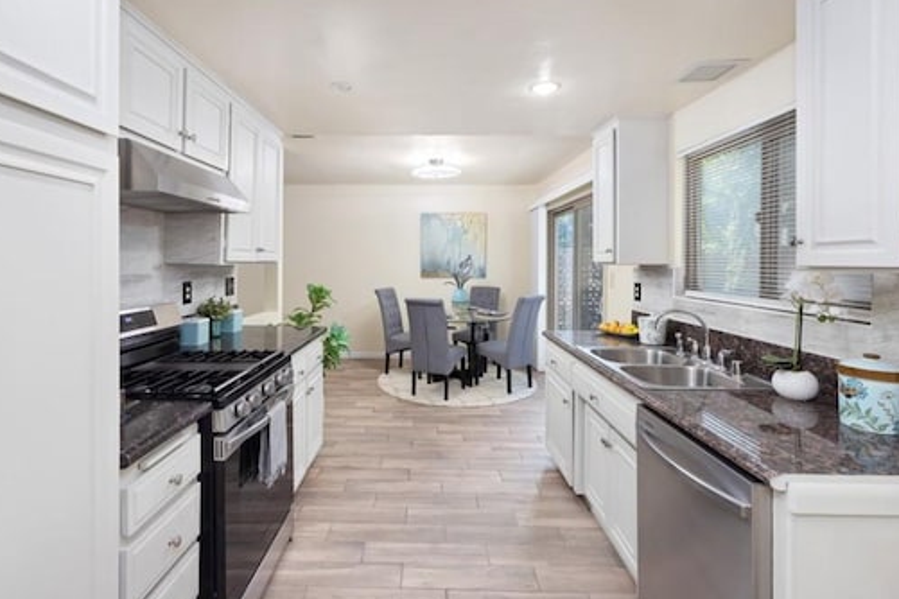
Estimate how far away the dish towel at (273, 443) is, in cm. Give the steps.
Edges: (276, 402), (272, 486)
Actual span ≈ 35.8 cm
Span in the image = √((276 − 272)² + (486 − 402)²) = 84 px
Focal length ≈ 460 px
Depth = focal length × actual span ÷ span in the image = 460 × 35.8 ÷ 84 = 196.0 cm
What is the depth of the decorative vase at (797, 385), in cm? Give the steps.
Edges: (770, 383), (819, 386)
Actual span ≈ 17.6 cm
Span in the image = √((819 − 770)² + (386 − 383)²) = 49 px
Depth = focal length × actual span ÷ span in the image = 460 × 17.6 ÷ 49 = 165.2 cm
